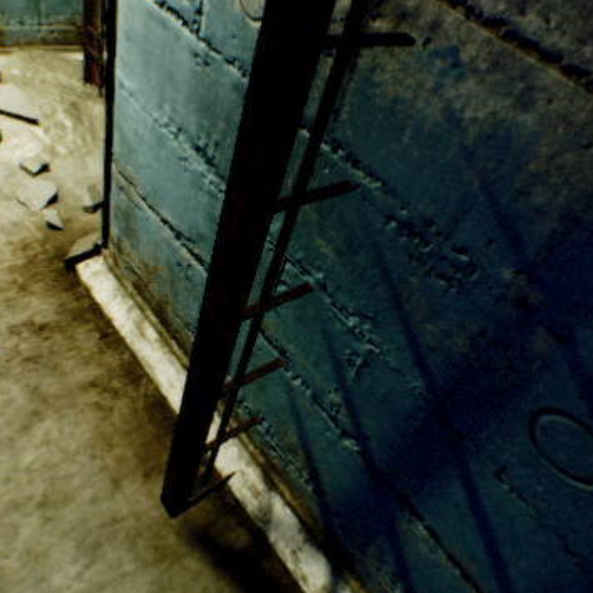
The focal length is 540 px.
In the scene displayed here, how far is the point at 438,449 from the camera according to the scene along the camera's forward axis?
1.17 m

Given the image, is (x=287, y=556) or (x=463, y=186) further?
(x=287, y=556)

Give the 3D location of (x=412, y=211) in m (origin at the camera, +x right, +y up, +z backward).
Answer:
(0.22, 0.16, -1.02)

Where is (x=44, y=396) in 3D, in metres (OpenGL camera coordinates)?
(-0.89, -0.35, -1.93)

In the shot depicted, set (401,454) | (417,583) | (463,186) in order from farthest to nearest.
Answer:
(417,583) → (401,454) → (463,186)

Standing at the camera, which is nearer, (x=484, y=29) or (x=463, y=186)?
(x=484, y=29)

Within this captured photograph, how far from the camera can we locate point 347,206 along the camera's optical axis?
1.15 meters

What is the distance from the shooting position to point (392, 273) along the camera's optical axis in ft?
3.64

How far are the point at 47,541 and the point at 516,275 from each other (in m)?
1.52

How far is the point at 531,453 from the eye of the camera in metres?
0.99

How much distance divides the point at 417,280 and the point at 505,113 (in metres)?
0.36

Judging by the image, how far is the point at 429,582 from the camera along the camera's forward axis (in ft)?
4.36

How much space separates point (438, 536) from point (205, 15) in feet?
4.47

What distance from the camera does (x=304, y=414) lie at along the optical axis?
153 cm

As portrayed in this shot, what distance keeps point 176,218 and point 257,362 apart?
528 millimetres

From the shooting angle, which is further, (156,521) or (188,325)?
(188,325)

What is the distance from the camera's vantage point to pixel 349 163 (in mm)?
1103

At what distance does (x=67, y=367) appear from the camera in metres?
2.03

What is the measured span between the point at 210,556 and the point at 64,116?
8.05ft

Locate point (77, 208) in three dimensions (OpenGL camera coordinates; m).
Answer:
(-1.07, 0.43, -2.65)

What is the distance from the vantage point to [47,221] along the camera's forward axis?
8.11ft

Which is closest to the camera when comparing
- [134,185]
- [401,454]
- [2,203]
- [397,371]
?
[397,371]

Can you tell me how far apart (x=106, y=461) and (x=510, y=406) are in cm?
137
